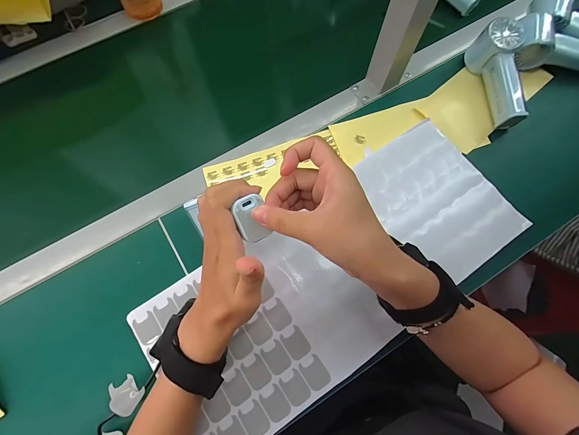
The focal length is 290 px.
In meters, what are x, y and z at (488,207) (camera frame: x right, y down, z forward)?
(0.265, -0.013, 0.388)

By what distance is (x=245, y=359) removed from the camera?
32.9cm

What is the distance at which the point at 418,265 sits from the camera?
0.24 m

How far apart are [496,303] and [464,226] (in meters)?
0.90

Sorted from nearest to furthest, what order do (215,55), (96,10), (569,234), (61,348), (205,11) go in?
1. (61,348)
2. (96,10)
3. (569,234)
4. (205,11)
5. (215,55)

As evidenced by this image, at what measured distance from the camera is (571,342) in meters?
1.23

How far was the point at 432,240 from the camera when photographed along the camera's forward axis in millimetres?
370

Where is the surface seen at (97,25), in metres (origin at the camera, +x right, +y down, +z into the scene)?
(-0.336, -0.336, 0.510)

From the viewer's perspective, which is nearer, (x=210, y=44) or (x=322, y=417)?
(x=322, y=417)

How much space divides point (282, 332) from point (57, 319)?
279 millimetres

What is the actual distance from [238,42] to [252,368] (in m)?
0.86

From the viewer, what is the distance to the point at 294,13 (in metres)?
0.73

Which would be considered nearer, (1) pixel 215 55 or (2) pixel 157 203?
(2) pixel 157 203

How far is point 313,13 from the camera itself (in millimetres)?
721

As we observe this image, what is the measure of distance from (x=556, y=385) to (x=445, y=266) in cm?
14.2

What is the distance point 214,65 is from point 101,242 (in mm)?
769

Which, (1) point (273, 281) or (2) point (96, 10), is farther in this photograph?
(2) point (96, 10)

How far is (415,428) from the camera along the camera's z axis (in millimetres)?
258

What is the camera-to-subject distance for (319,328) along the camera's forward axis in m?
0.34

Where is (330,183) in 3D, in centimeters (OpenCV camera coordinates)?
(3.2, -2.6, 22.4)

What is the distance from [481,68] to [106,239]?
59.8cm

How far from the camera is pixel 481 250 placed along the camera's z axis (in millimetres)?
374

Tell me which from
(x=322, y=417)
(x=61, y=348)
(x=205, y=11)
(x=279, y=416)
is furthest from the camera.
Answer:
(x=205, y=11)
